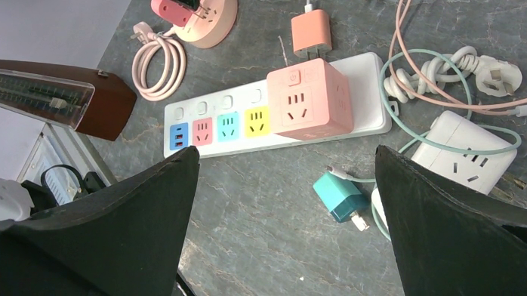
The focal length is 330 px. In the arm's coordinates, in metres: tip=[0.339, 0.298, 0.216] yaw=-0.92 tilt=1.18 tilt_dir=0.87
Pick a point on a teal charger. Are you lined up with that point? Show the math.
Teal charger: at (343, 198)
Going straight down, the gripper lands at: (386, 175)
Offset right in the image ≈ -0.032 m
Offset up in the image ≈ -0.021 m
Image right, in the arm's axes = (cos(yaw), sin(yaw)) = (cos(-0.92), sin(-0.92)) = (0.606, -0.796)
Image up, in the arm's axes = (-sin(yaw), cos(yaw)) = (0.796, 0.606)
Move = offset right · image right + offset up · image up = -0.032 · (0.606, -0.796) + (-0.021) · (0.796, 0.606) = (-0.036, 0.013) m
Target = tip + move = (0.339, 0.298) + (-0.036, 0.013) = (0.303, 0.311) m
Distance to move = √((-0.036)² + 0.013²) = 0.038 m
Lined up (within 0.02 m)? 0.038 ≥ 0.02, so no
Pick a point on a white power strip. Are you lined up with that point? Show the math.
White power strip: at (202, 115)
Going straight down, the gripper lands at: (386, 175)
Offset right in the image ≈ -0.220 m
Offset up in the image ≈ 0.083 m
Image right, in the arm's axes = (cos(yaw), sin(yaw)) = (cos(-0.92), sin(-0.92)) = (0.606, -0.796)
Image up, in the arm's axes = (-sin(yaw), cos(yaw)) = (0.796, 0.606)
Move = offset right · image right + offset up · image up = -0.220 · (0.606, -0.796) + 0.083 · (0.796, 0.606) = (-0.067, 0.225) m
Target = tip + move = (0.339, 0.298) + (-0.067, 0.225) = (0.272, 0.523) m
Distance to move = √((-0.067)² + 0.225²) = 0.235 m
Lined up (within 0.02 m)? 0.235 ≥ 0.02, so no
